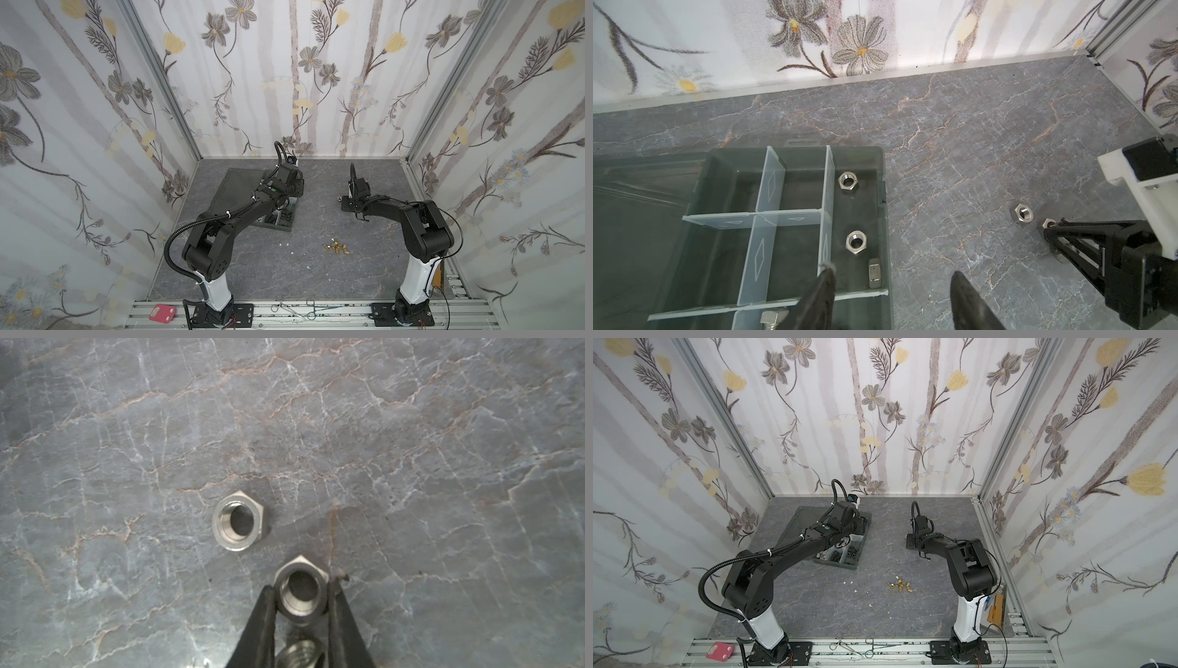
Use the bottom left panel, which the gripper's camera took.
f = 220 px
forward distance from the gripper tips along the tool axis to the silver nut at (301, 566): 10 millimetres
